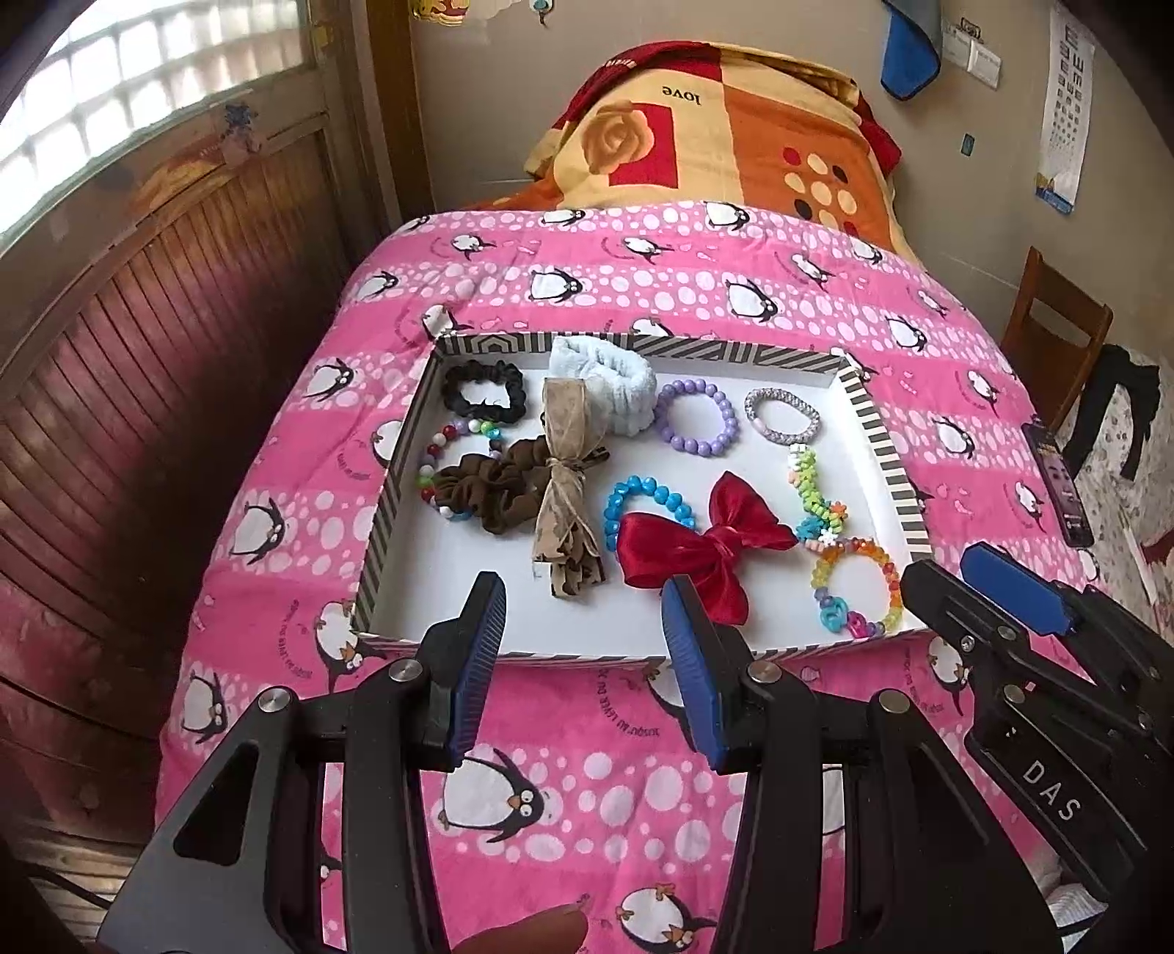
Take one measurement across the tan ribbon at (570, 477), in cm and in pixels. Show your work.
Physical span: about 12.7 cm
Endpoints: (568, 596), (573, 379)
Span in pixels = sqrt((573 - 568)^2 + (596 - 379)^2) = 217 px
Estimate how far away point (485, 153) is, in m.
0.638
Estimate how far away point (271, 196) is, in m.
0.363
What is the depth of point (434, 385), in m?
0.311
